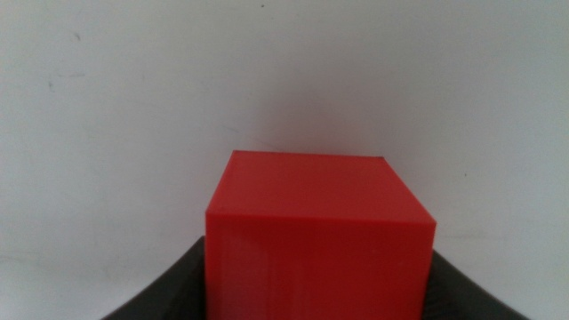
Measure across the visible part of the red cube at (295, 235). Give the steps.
Physical size ≈ 4.8 cm
Edges: (205, 235), (433, 235)
Apparent size = 433 − 205 = 228 px
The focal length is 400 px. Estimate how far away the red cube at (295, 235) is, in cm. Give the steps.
Distance from the camera = focal length × physical size / apparent size = 400 × 4.8 / 228 = 8.4 cm
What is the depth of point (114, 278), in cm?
15.6
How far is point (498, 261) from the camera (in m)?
0.151
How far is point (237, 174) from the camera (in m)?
0.110
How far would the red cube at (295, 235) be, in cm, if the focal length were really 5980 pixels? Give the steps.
Distance from the camera = focal length × physical size / apparent size = 5980 × 4.8 / 228 = 125.9 cm
